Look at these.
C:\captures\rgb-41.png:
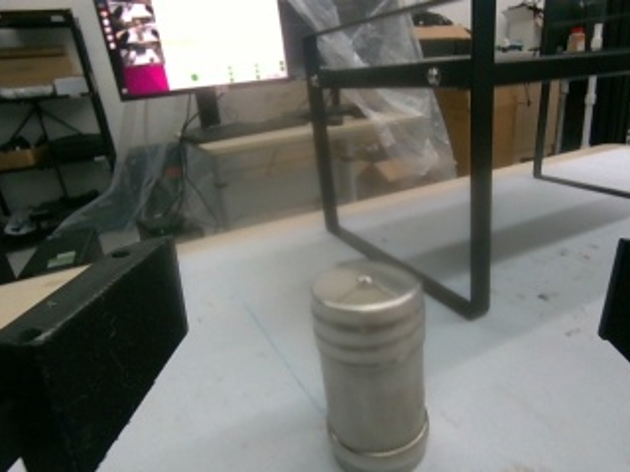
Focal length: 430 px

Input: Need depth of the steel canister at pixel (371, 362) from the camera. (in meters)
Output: Somewhere near 0.15 meters.
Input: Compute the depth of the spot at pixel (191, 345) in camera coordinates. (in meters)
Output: Maybe 0.27 meters.
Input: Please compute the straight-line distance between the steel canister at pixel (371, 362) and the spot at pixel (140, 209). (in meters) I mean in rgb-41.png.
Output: Just about 1.89 meters.
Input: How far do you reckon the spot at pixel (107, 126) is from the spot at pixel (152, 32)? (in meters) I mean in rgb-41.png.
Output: The distance is about 1.29 meters.
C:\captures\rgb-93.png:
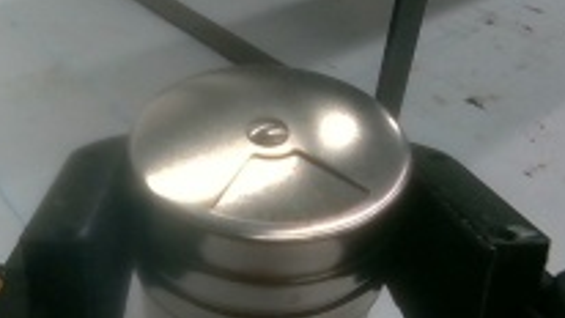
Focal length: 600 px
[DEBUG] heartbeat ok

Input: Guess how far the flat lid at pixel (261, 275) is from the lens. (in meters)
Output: Depth: 0.07 meters.
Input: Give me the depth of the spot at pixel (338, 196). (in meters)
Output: That's 0.07 meters.
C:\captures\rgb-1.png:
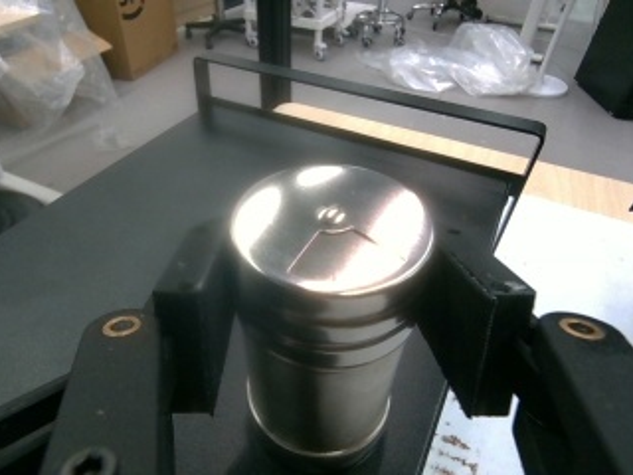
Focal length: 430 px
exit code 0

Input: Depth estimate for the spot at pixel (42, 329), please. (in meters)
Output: Estimated at 0.15 meters.
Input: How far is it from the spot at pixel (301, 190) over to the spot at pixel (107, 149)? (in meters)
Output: 1.82 meters
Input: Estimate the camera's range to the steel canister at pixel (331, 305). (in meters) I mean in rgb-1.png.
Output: Roughly 0.06 meters from the viewpoint.
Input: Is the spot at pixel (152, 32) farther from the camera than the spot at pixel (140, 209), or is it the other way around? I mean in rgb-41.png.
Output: The spot at pixel (140, 209), it's more distant.
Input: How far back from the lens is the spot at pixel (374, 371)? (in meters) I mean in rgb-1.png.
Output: Depth: 0.08 meters.
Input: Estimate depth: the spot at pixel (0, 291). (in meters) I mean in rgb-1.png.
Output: Looks like 0.16 meters.
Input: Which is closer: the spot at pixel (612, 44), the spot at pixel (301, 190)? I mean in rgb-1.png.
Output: Pretty sure it's the spot at pixel (301, 190).
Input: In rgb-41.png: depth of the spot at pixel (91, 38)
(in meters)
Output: 2.52 meters, roughly.
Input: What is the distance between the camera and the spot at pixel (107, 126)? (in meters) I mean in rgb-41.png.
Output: 2.57 meters or so.
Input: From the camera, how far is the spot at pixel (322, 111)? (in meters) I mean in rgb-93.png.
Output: I'd say 0.08 meters.
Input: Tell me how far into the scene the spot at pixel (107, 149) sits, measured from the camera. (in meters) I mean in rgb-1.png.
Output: Roughly 1.66 meters from the viewpoint.
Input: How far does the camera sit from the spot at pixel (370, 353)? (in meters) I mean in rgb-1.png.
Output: About 0.07 meters from the camera.
